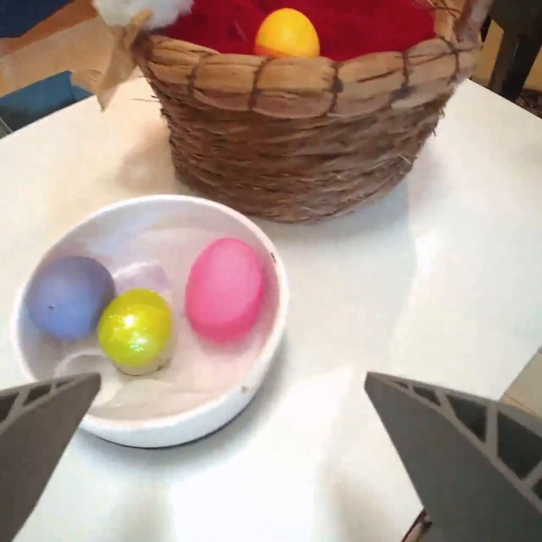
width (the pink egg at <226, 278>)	4cm
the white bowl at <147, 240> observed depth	25cm
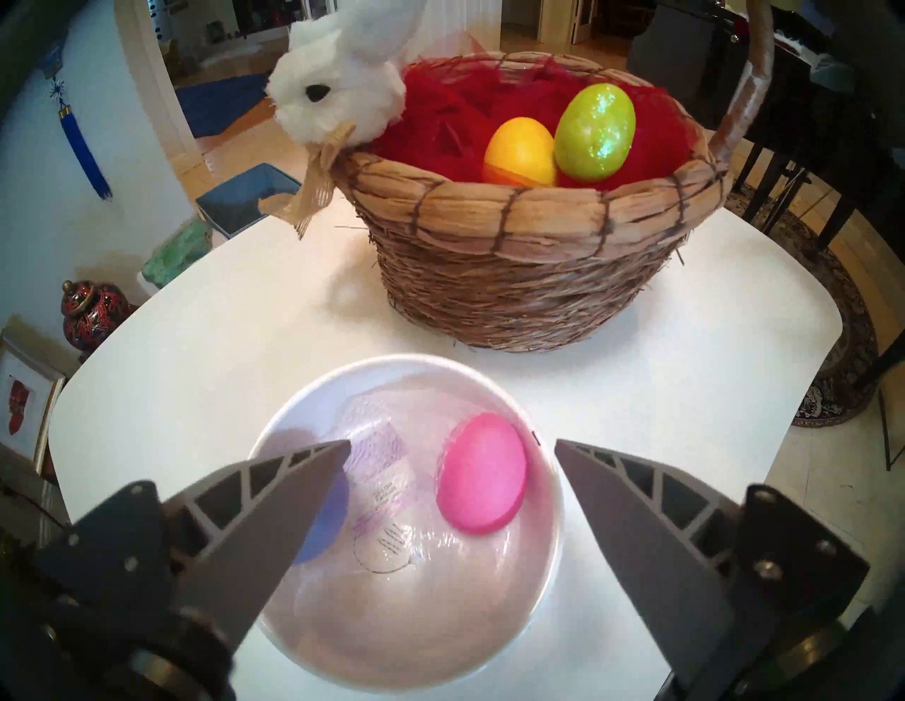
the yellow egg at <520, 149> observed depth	15cm
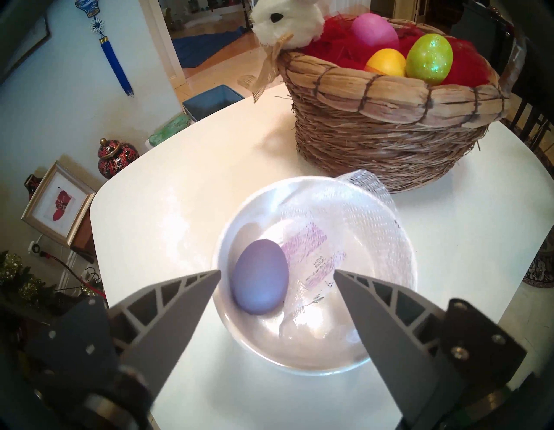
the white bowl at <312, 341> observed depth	13cm
